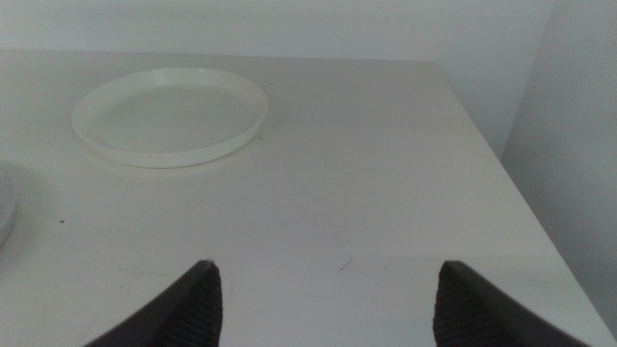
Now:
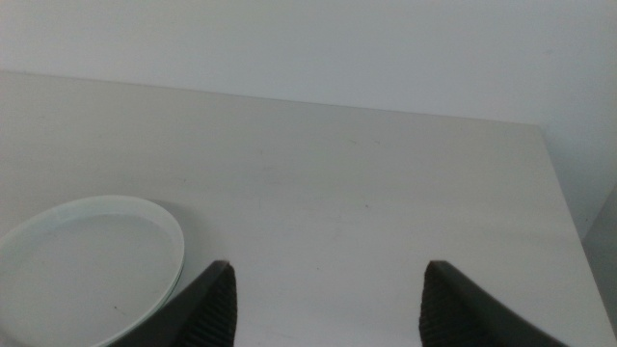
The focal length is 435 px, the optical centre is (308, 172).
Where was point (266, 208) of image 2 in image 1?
[135, 151]
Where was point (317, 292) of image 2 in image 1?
[198, 224]
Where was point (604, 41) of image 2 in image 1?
out of view
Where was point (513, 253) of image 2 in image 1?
[417, 165]
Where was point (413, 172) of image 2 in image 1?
[307, 106]
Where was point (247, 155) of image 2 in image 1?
[112, 104]
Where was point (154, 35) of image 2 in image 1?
out of view
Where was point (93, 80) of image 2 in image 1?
out of view
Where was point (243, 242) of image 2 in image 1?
[103, 186]
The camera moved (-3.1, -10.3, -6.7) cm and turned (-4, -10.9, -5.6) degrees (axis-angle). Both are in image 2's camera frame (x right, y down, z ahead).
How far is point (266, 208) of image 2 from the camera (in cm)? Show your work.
In image 1: (135, 151)
Lens distortion: small
With the camera's turn undone = (135, 151) rotated by (4, 10.9, 5.6) degrees = (228, 110)
Shift in y = 110 − 208 = -98 px
Pixels from centre = 110 − 172 = -62 px
Depth = (focal length × move down − pixels from centre × move ahead) / shift = (435 × (-10.3) − (-62) × (-6.7)) / (-98) = (-4480.5 − 415.4) / (-98) = -4895.9 / (-98) = 50.0 cm
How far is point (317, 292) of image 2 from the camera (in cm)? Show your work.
In image 1: (198, 224)
Lens distortion: small
With the camera's turn undone = (198, 224) rotated by (4, 10.9, 5.6) degrees = (280, 186)
Shift in y = 186 − 292 = -106 px
Pixels from centre = 186 − 172 = 14 px
Depth = (focal length × move down − pixels from centre × move ahead) / shift = (435 × (-10.3) − 14 × (-6.7)) / (-106) = (-4480.5 − (-93.8)) / (-106) = -4386.7 / (-106) = 41.4 cm
